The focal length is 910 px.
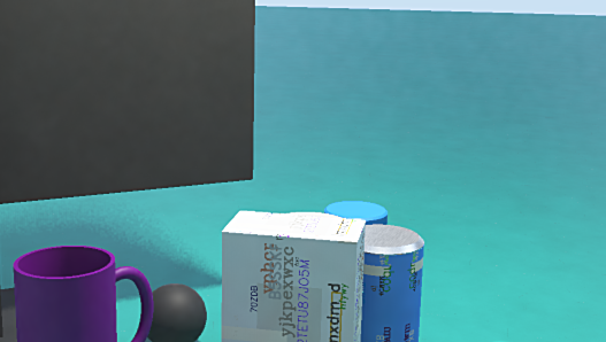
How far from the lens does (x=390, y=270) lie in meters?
0.698

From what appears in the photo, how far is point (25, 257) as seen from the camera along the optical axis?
2.249 feet

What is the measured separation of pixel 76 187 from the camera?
815 mm

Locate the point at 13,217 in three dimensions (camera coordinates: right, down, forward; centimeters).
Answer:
(-36.4, 5.8, 115.4)

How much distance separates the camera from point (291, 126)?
1.758 metres

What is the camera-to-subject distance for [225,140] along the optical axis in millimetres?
867

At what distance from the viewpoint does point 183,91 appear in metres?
0.837

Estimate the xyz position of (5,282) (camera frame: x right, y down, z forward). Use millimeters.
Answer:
(-304, 114, 939)

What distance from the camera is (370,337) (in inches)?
28.05

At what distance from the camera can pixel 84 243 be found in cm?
106.2
